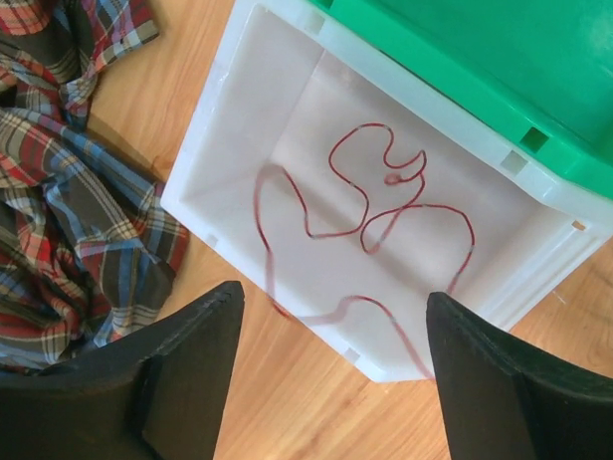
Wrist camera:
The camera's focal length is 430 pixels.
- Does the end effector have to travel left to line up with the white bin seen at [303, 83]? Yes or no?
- yes
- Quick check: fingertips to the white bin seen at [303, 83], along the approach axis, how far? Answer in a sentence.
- Looking down the gripper's axis, the fingertips are behind the white bin seen at [303, 83] by 14.2 cm.
